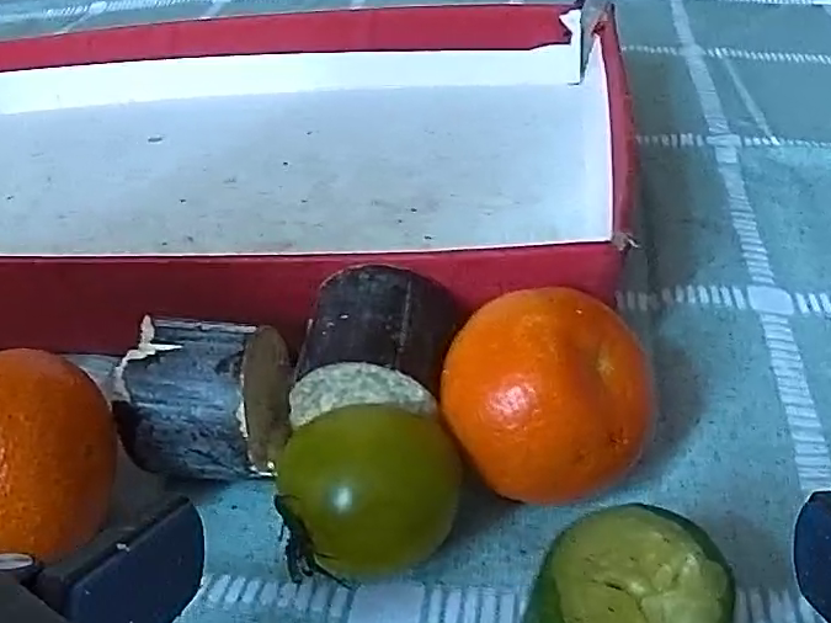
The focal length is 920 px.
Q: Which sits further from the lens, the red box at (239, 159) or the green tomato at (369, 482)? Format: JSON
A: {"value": "red box"}
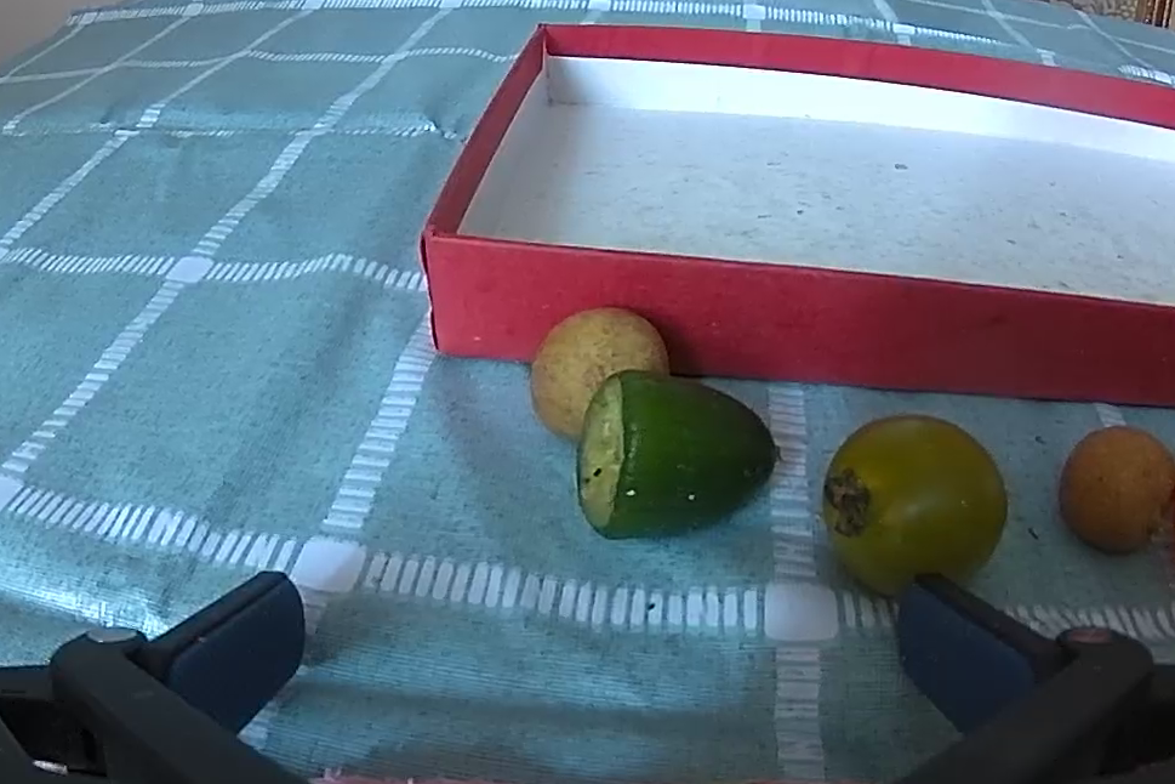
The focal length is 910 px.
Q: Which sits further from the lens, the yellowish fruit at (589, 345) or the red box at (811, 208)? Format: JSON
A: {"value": "red box"}
